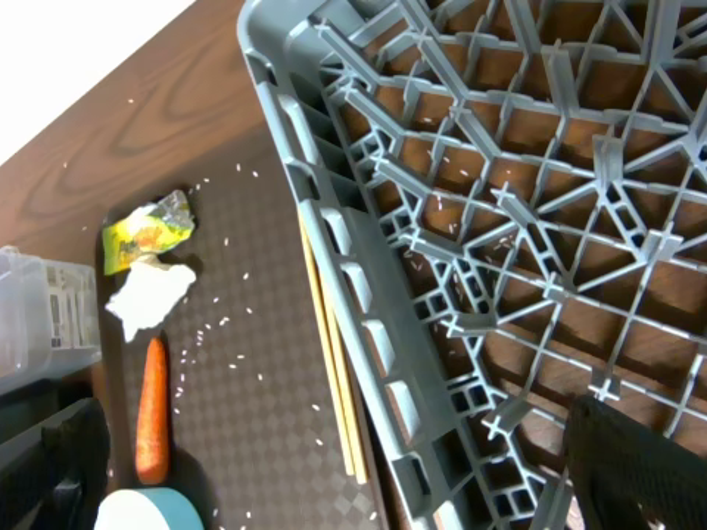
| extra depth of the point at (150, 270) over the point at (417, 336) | 0.138 meters |
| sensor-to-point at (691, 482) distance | 0.066 meters |
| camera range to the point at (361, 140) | 0.377 meters |
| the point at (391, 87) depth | 0.377 meters |
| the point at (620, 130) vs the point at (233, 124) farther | The point at (233, 124) |
